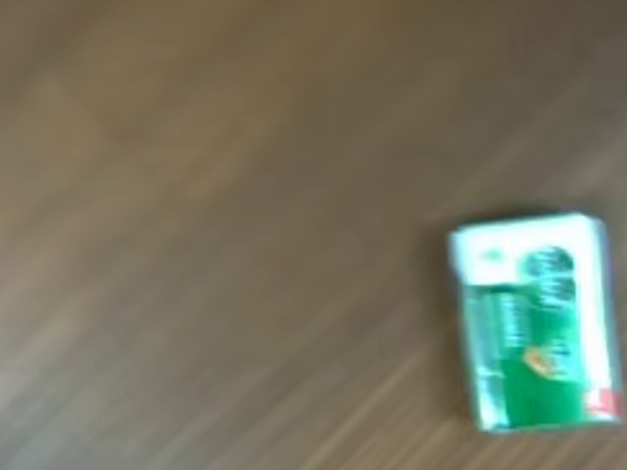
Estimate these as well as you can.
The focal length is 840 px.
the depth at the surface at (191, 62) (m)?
0.394 metres

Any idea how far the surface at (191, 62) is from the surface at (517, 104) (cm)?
15.5 centimetres

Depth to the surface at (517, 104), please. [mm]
384 millimetres

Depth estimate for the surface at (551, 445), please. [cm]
38.4 centimetres

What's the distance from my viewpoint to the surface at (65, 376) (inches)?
15.7 inches

